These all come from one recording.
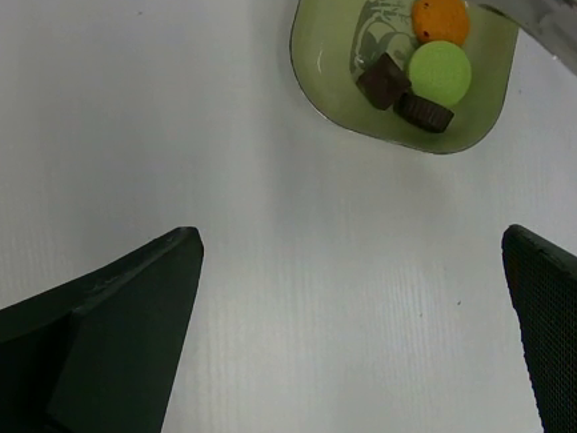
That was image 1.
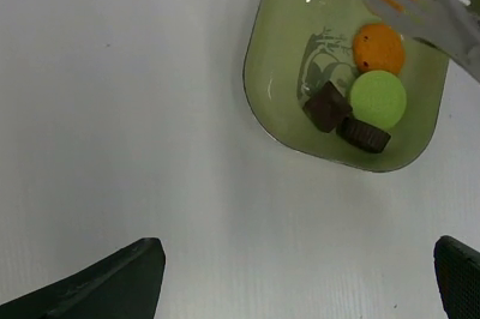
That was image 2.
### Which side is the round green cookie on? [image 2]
right

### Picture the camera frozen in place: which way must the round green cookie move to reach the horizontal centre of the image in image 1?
left

